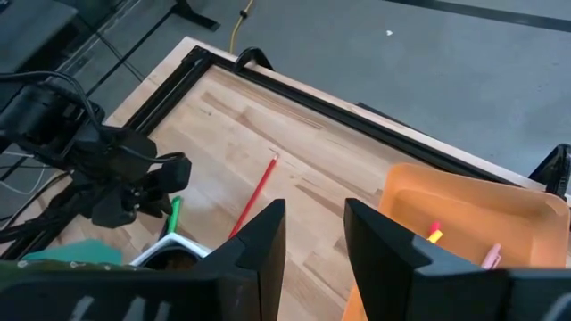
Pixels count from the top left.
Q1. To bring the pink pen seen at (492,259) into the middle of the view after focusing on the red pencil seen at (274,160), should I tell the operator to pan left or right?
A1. Right

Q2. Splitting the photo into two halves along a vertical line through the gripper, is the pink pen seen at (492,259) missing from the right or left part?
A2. Left

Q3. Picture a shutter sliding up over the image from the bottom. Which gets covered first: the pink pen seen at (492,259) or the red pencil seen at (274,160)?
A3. The pink pen

